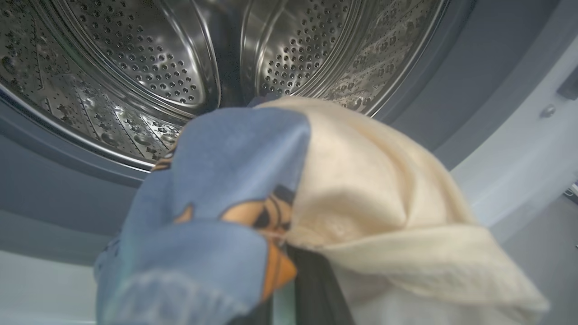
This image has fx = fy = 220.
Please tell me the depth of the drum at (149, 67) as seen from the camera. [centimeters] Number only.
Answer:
36.8
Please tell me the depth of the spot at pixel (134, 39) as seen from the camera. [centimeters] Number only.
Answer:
34.0
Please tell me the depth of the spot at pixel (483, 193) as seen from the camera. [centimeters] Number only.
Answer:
14.7
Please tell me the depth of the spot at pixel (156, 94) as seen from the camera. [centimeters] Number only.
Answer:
39.0
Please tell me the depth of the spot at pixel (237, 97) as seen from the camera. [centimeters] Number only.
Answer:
43.6
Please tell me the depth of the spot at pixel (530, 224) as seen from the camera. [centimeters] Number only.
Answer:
15.4
